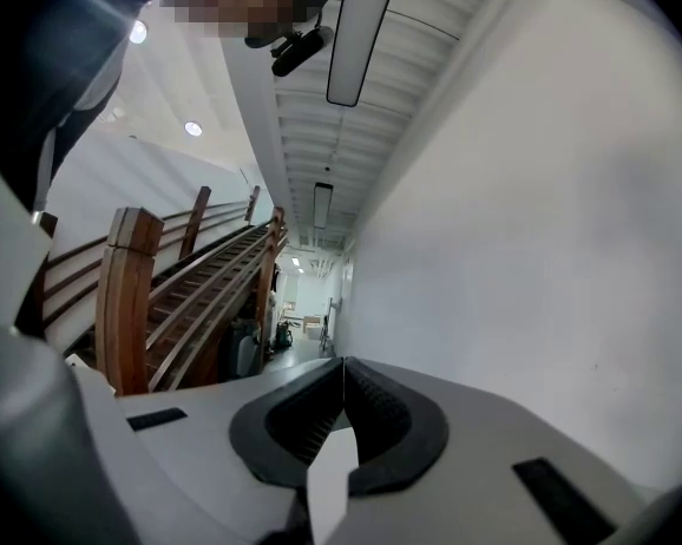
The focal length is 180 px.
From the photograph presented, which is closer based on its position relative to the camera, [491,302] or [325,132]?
[491,302]

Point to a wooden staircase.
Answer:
(128, 295)

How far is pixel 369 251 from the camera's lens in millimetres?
1958

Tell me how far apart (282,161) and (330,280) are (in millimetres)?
2637

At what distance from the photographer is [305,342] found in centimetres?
375.8

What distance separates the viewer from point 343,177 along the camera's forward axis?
6.781 feet

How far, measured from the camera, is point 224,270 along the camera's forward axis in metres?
1.361

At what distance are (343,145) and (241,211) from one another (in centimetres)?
362.5

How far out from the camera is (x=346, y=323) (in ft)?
8.870

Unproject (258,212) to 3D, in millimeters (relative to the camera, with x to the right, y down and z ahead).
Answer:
(-2279, -1654, 4615)

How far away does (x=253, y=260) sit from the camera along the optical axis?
2037 mm

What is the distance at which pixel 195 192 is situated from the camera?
234.4cm

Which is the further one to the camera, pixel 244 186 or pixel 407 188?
pixel 244 186

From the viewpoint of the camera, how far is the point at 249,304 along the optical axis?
2.366m

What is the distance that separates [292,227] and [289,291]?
1395 millimetres

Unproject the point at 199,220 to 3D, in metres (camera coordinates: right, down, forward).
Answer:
(-2.328, -0.867, 2.471)

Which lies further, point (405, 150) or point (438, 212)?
point (405, 150)

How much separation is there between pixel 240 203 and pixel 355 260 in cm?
334.1
